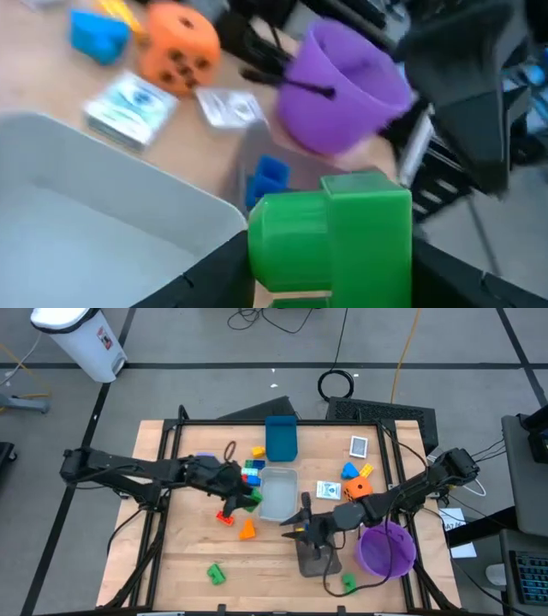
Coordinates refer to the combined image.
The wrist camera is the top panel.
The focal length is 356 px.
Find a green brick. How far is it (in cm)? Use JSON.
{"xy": [332, 258], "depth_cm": 8.2}
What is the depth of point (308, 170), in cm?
44.4
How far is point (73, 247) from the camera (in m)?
0.28
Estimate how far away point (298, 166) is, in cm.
43.6
